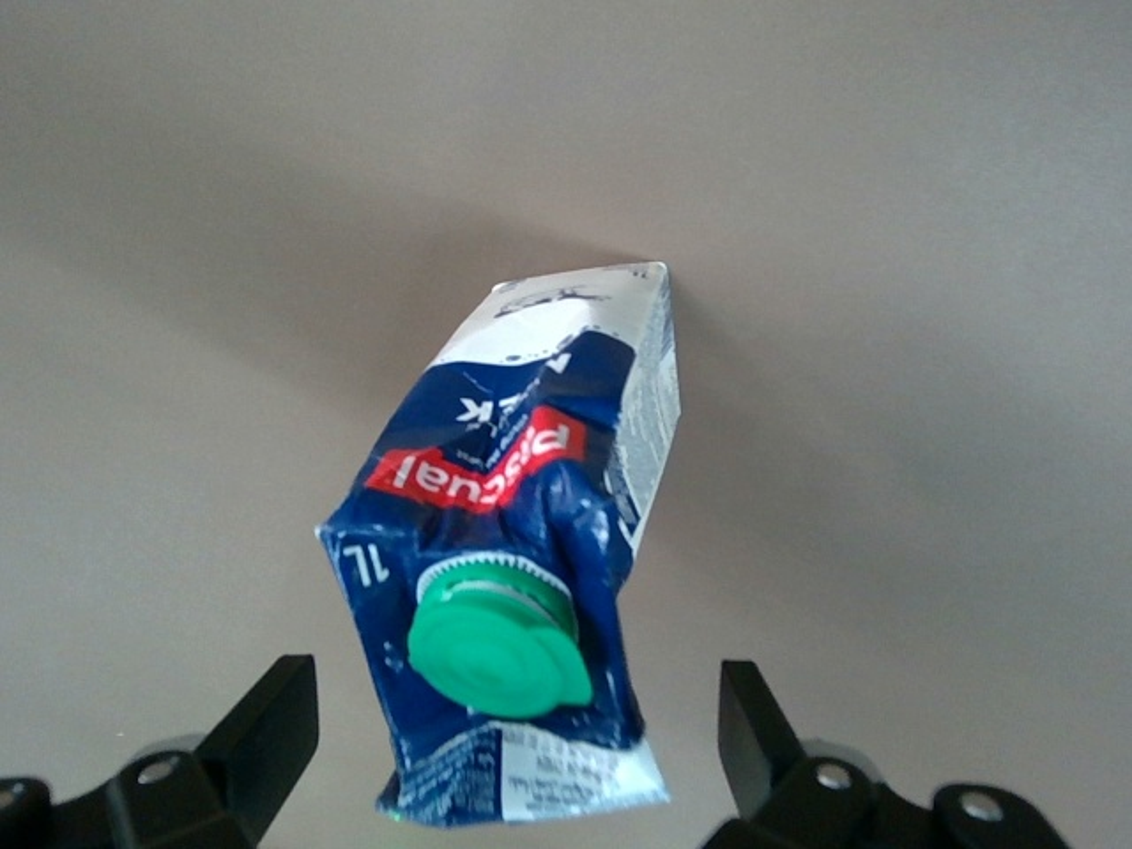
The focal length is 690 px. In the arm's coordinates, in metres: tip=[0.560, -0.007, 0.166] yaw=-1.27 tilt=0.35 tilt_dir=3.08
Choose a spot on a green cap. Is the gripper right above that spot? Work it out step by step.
Green cap: pixel (492, 635)
Spot straight below the gripper: (525, 676)
Error right in the image: about 0.001 m
Error up in the image: about 0.041 m
Image right, in the arm's axes = (cos(yaw), sin(yaw)) = (cos(-1.27), sin(-1.27)) = (0.296, -0.955)
Image up, in the arm's axes = (-sin(yaw), cos(yaw)) = (0.955, 0.296)
Move = error right * image right + error up * image up = 0.001 * (0.296, -0.955) + 0.041 * (0.955, 0.296) = (0.039, 0.011) m
Target = tip + move = (0.560, -0.007) + (0.039, 0.011) = (0.599, 0.004) m
Distance to move = sqrt(0.039^2 + 0.011^2) = 0.041 m
Lined up (within 0.02 m)? 0.041 >= 0.02, so no
